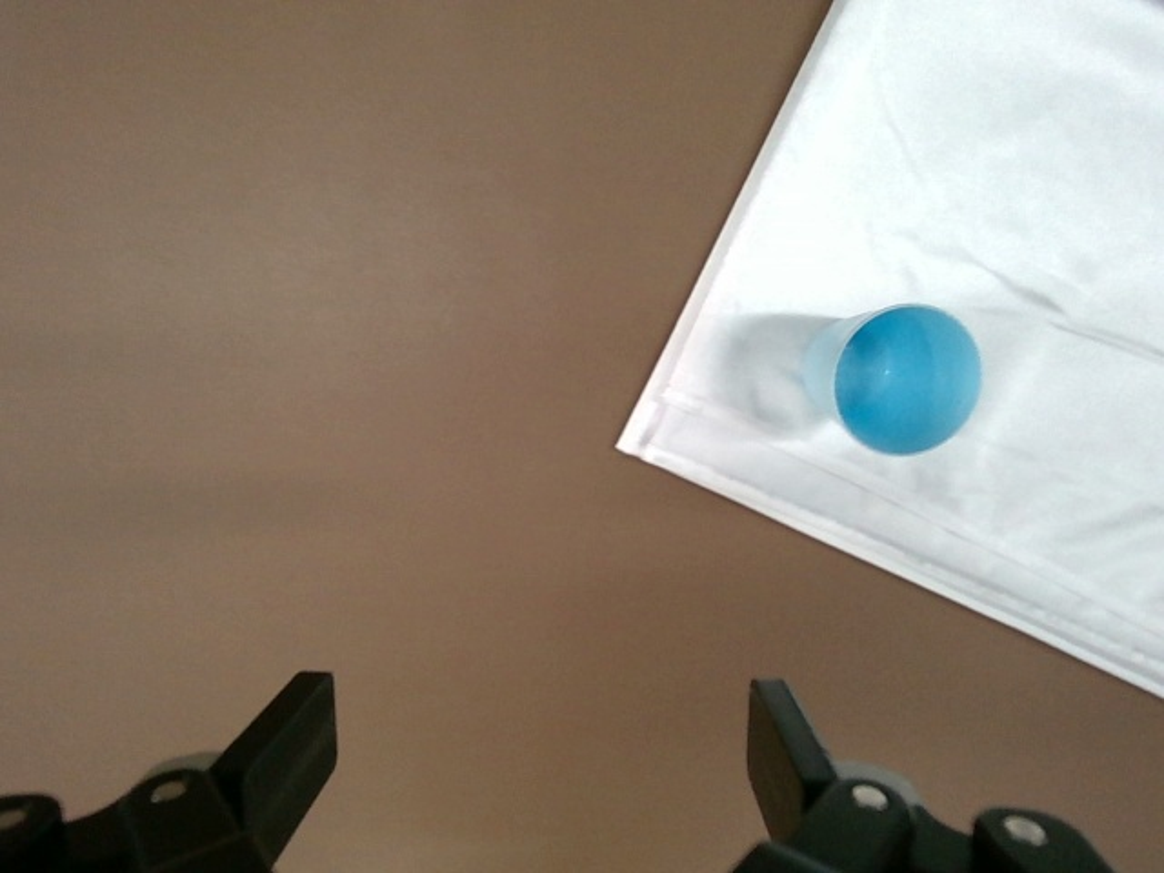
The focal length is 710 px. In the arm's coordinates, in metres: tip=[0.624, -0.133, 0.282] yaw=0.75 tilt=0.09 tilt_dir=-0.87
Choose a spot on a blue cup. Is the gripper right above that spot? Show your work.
Blue cup: at (895, 371)
Where the gripper would land: (573, 465)
Gap right in the image ≈ 0.192 m
Gap up in the image ≈ 0.056 m
Image right, in the arm's axes = (cos(yaw), sin(yaw)) = (cos(0.75), sin(0.75)) = (0.732, 0.682)
Image up, in the arm's axes = (-sin(yaw), cos(yaw)) = (-0.682, 0.732)
Move = gap right × image right + gap up × image up = 0.192 × (0.732, 0.682) + 0.056 × (-0.682, 0.732) = (0.102, 0.172) m
Goal = tip + move = (0.624, -0.133) + (0.102, 0.172) = (0.726, 0.039) m
Length of the move = √(0.102² + 0.172²) = 0.200 m
Lined up (within 0.02 m)? 0.200 ≥ 0.02, so no
